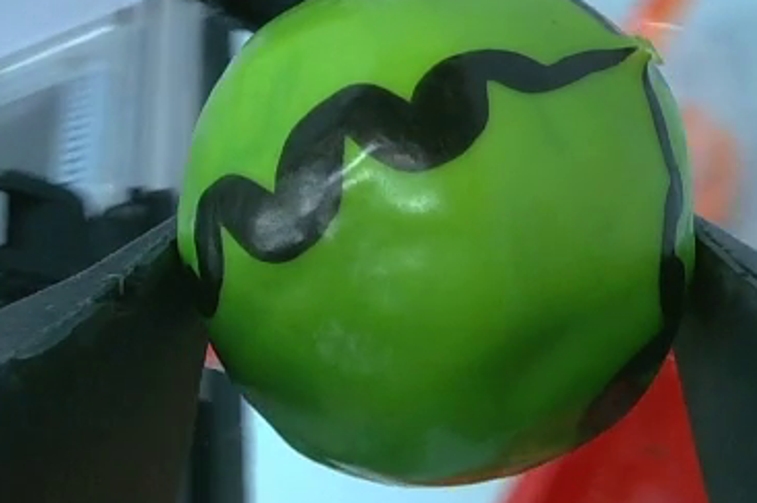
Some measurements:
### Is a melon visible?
Yes

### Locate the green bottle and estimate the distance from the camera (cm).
Not in frame

